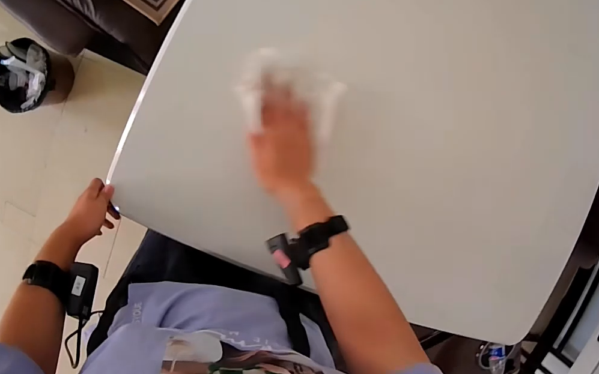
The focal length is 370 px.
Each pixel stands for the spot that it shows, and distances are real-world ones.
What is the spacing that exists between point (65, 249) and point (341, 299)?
13.57 inches

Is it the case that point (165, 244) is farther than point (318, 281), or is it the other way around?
point (165, 244)

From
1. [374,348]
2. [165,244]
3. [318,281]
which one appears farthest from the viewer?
[165,244]

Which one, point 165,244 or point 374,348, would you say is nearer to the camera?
point 374,348

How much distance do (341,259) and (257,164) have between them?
0.176 metres

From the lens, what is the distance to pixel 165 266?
0.513 m

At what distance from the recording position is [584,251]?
0.768 meters

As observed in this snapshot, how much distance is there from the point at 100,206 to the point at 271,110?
10.97 inches

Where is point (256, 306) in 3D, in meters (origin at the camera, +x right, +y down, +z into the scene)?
(-0.053, 0.149, 0.442)

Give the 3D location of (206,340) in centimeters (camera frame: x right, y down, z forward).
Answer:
(-8.2, 13.9, 30.5)

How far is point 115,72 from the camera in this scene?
1.142 meters

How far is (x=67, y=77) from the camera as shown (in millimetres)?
1085

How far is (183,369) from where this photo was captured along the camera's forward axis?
23.8 cm

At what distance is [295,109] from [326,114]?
47mm

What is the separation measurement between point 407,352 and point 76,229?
42.3cm

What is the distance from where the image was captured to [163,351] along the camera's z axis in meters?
0.257

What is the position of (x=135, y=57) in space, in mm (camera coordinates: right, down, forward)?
(-360, -278, 715)

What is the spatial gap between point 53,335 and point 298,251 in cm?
31.8

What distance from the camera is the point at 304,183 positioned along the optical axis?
19.55 inches

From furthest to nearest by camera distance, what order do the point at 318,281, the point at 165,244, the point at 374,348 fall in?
1. the point at 165,244
2. the point at 318,281
3. the point at 374,348

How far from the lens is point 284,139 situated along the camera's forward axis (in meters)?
0.498

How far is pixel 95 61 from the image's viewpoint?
1113mm
